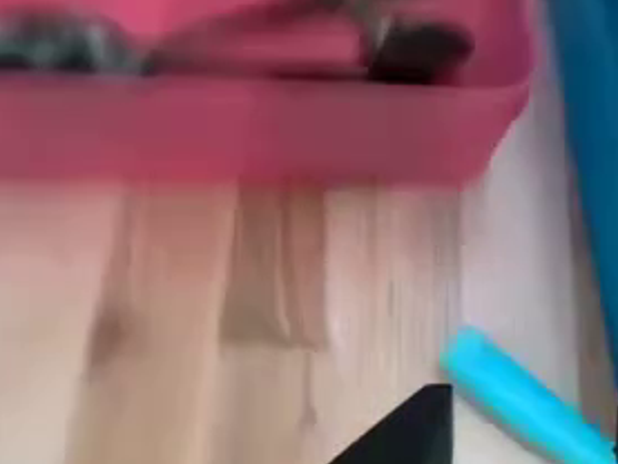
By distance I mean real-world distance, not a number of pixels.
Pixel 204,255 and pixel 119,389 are 5.8 cm apart.
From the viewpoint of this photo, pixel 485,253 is 28.4 cm away.
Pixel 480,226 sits 29.0 cm from the camera.
